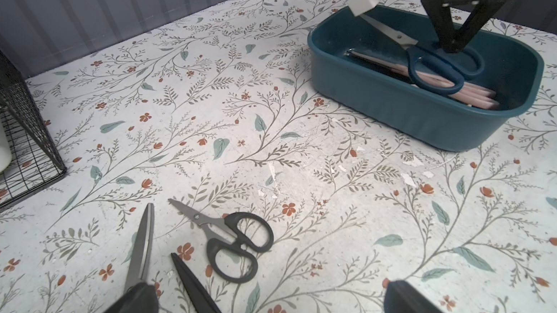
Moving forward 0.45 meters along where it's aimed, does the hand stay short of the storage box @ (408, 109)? No.
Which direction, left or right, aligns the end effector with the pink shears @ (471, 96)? Right.
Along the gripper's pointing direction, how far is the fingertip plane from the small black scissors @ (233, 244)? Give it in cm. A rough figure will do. 10 centimeters.
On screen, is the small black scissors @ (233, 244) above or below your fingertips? Above.
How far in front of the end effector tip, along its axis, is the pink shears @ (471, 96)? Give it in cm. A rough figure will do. 23 centimeters.
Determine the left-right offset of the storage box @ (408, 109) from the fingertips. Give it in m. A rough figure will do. Right by 0.15 meters.
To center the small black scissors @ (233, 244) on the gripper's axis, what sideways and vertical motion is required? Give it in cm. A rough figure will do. Left by 3 centimeters; down by 7 centimeters.
